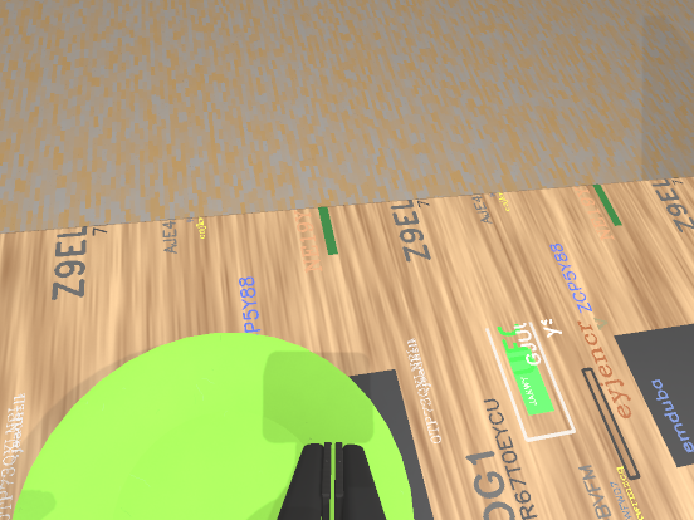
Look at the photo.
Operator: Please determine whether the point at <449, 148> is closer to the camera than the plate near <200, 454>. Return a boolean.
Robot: false
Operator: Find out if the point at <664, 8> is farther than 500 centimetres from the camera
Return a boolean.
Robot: false
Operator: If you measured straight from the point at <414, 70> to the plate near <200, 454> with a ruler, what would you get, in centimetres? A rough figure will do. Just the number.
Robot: 161
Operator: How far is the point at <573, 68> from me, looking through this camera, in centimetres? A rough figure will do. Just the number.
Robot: 181
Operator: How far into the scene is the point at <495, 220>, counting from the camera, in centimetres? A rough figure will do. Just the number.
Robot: 38
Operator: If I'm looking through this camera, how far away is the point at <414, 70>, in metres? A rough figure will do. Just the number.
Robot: 1.68
